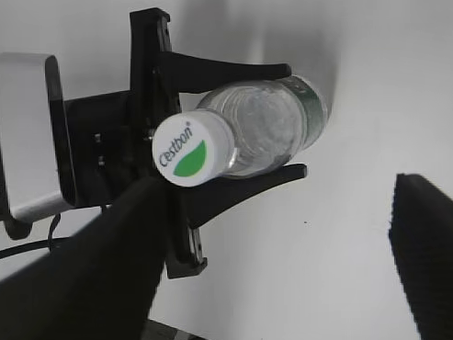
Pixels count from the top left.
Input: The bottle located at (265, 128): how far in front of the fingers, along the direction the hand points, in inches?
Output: 4.7 in forward.
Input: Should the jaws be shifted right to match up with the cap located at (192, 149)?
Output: no
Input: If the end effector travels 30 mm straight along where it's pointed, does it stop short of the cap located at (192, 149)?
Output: yes
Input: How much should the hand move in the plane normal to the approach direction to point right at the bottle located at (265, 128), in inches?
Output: 0.2 in left, 1.3 in down.
